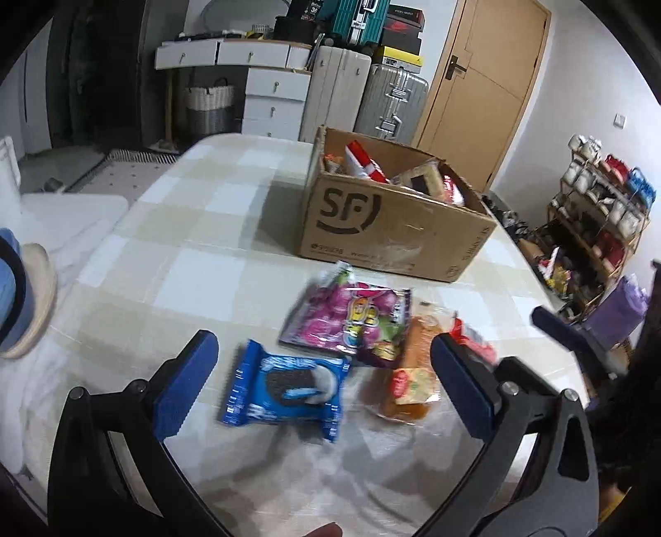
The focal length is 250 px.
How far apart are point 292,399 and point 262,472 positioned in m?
0.06

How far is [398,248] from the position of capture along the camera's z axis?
0.26m

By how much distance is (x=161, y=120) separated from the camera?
1346mm

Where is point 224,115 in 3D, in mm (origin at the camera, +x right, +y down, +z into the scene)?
(-644, -920, 1351)

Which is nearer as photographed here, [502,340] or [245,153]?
[502,340]

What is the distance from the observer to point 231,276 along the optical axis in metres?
0.24

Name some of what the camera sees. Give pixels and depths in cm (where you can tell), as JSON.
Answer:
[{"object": "pink candy pack", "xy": [352, 314], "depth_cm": 19.5}, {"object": "blue cookie pack", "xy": [287, 390], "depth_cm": 15.5}, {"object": "orange pack", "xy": [413, 371], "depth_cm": 15.9}, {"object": "open SF cardboard box", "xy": [393, 222], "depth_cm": 24.1}, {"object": "shoe rack", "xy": [598, 214]}]

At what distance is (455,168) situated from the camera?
7.076 feet

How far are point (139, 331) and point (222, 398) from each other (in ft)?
0.32

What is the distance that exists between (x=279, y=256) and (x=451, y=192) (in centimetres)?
21.9

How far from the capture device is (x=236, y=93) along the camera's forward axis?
1.31 metres

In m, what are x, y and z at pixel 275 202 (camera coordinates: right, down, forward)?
(-0.071, -0.081, 0.354)

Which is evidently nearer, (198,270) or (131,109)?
(198,270)

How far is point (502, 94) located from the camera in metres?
1.54

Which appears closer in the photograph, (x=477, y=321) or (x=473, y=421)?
(x=473, y=421)

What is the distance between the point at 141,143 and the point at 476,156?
113.76 inches

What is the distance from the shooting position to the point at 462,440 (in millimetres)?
142

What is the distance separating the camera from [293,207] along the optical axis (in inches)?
13.99
